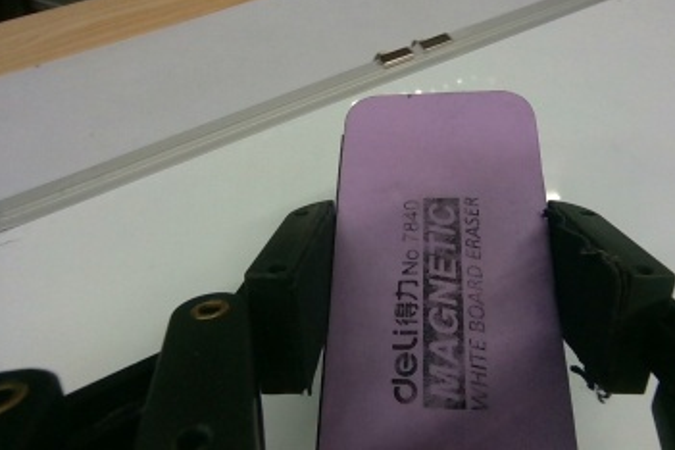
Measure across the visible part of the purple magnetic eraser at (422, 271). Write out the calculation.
Real size ~ 4.5 cm
Endpoints: (333, 271), (550, 271)
Size in the image = 550 - 333 = 217 px
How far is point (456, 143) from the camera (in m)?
0.099
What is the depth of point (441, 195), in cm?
9.3
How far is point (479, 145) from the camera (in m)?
0.099
